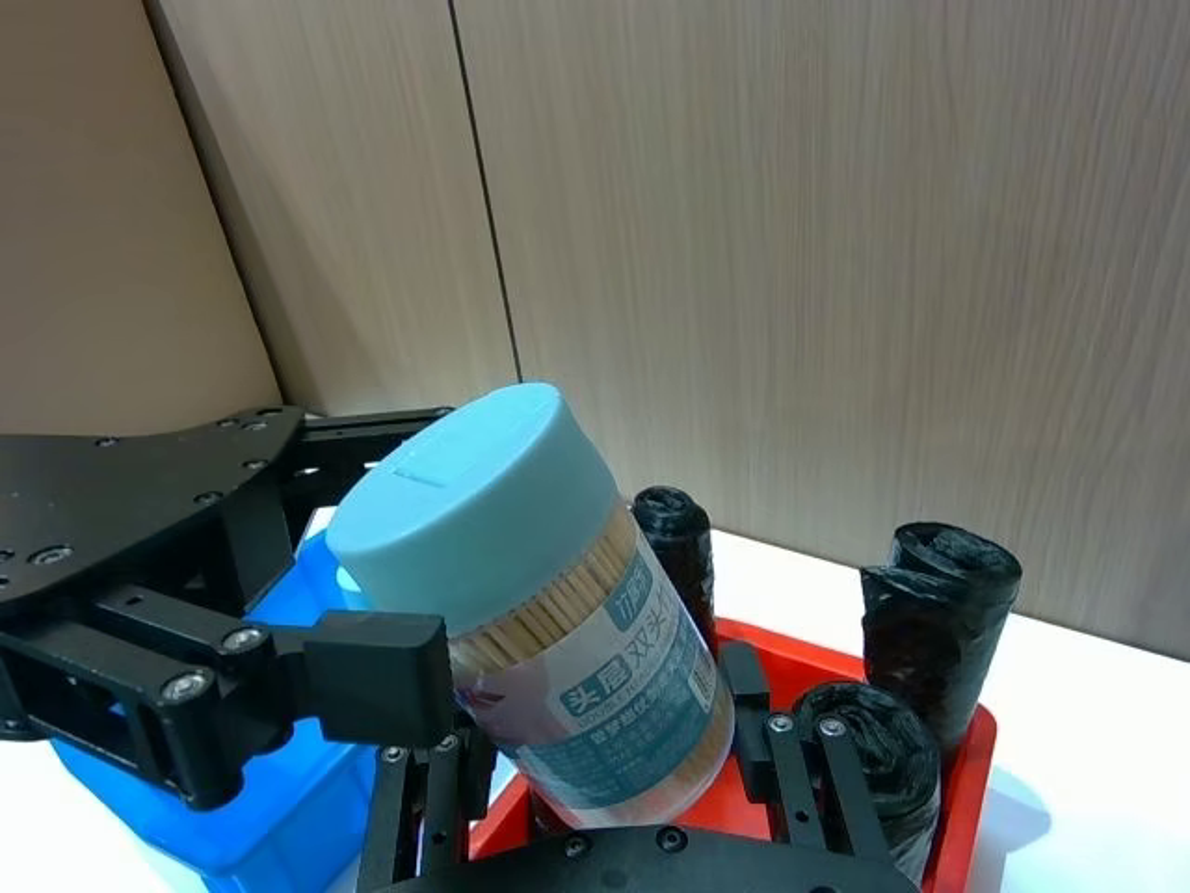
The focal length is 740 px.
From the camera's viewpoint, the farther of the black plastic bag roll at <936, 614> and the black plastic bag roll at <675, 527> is the black plastic bag roll at <675, 527>.
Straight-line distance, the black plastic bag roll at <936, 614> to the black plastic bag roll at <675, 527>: 11.0 cm.
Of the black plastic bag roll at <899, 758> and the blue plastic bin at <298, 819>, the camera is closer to the black plastic bag roll.
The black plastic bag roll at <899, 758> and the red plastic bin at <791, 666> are 16.5 cm apart.
